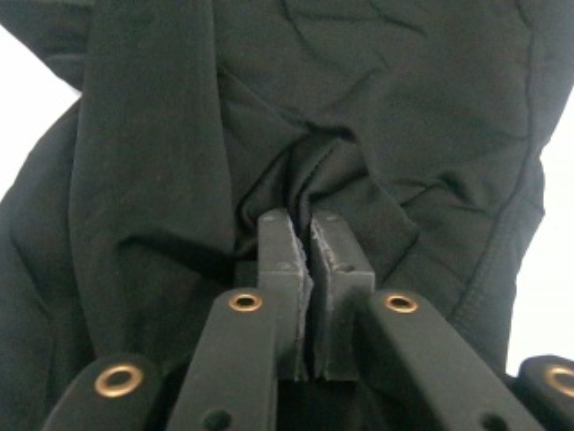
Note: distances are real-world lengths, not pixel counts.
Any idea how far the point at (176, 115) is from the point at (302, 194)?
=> Taking depth into account, the point at (176, 115) and the point at (302, 194) are 48 millimetres apart.
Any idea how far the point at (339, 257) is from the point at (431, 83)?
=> Taking depth into account, the point at (339, 257) and the point at (431, 83) are 108 millimetres apart.
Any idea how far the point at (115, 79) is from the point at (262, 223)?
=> Taking depth into account, the point at (115, 79) and the point at (262, 223) are 72 millimetres apart.
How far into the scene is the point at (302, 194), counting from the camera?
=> The depth at the point at (302, 194) is 128 millimetres.
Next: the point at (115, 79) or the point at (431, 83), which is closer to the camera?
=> Out of the point at (115, 79) and the point at (431, 83), closest to the camera is the point at (115, 79).
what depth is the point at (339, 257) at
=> Relative to the camera, the point at (339, 257) sits at a depth of 85 millimetres.
